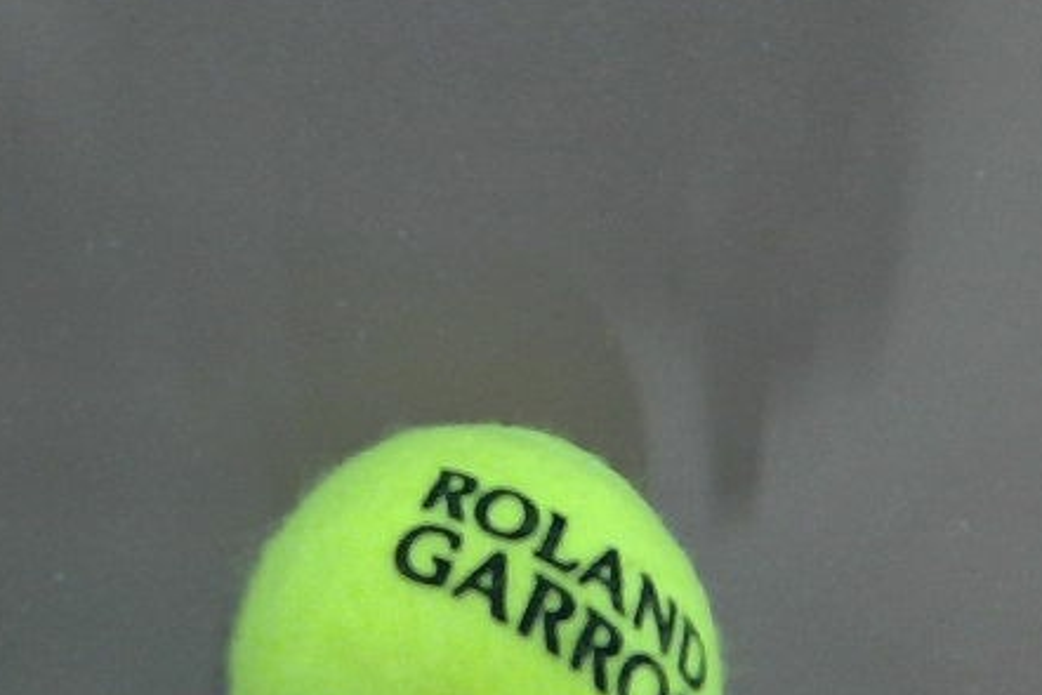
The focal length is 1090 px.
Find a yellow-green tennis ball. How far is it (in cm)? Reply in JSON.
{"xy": [470, 594], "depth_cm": 13.0}
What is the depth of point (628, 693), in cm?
12.9
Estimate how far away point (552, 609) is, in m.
0.13
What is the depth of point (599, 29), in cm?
17.8
